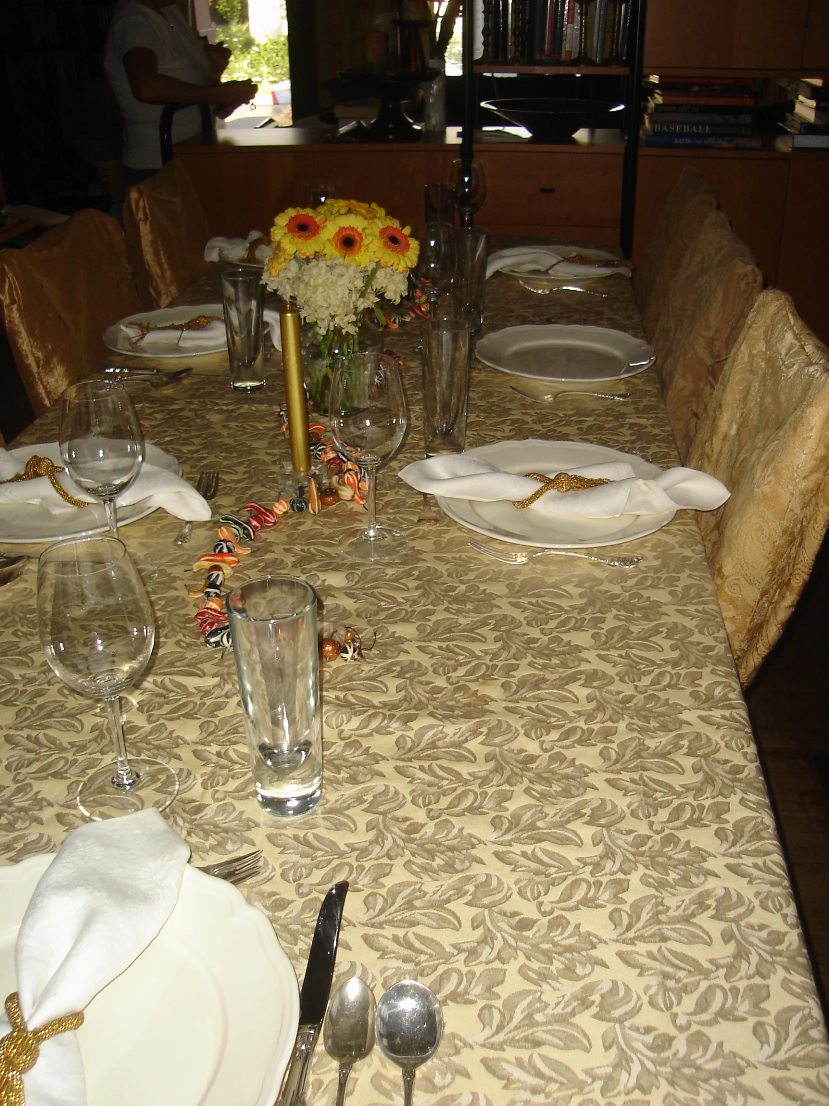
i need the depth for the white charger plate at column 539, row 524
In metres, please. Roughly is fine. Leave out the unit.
1.48

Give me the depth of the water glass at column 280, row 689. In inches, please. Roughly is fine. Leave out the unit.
44

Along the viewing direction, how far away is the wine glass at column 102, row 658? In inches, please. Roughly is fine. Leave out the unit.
45

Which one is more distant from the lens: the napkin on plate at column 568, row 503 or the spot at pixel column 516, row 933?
napkin on plate at column 568, row 503

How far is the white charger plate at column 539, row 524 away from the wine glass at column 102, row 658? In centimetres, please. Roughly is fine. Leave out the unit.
51

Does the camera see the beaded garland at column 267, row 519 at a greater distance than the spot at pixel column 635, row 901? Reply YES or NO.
YES.

